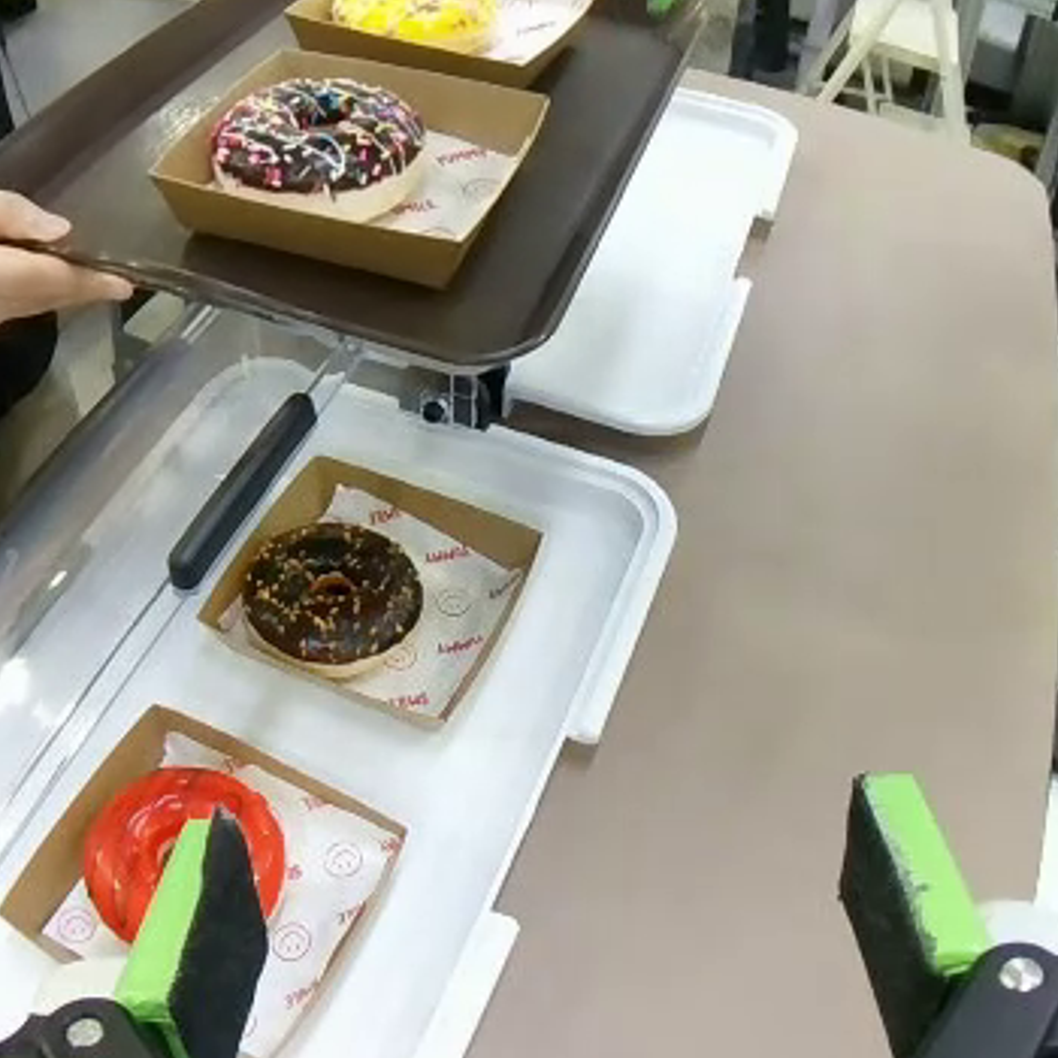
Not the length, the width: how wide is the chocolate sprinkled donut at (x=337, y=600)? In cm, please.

9.2 cm

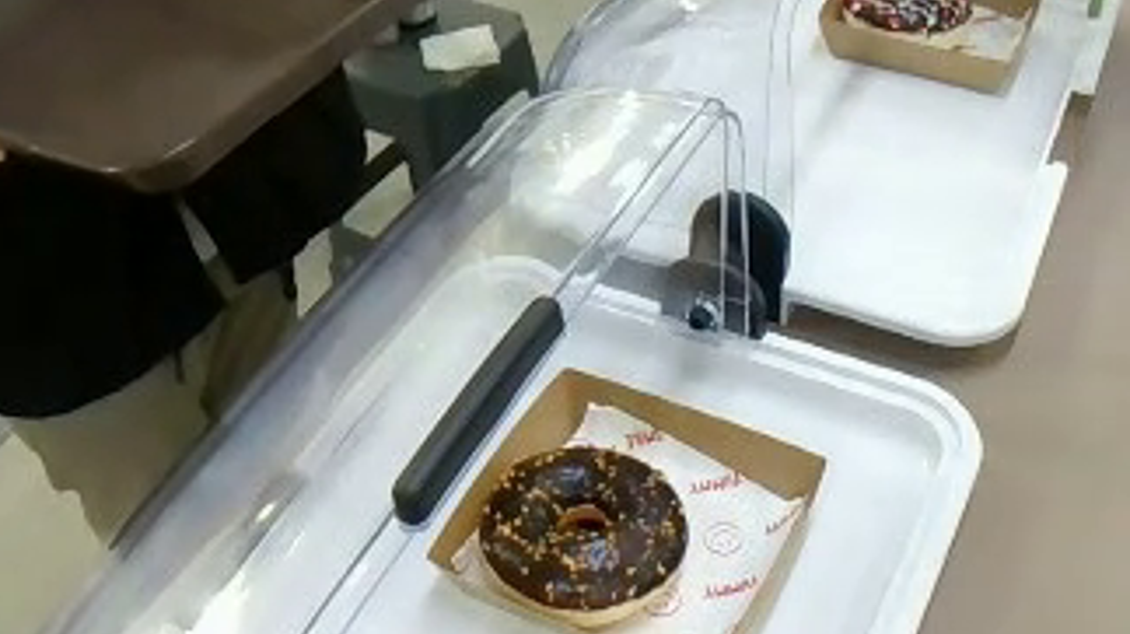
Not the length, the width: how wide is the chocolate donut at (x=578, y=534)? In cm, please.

9.1 cm

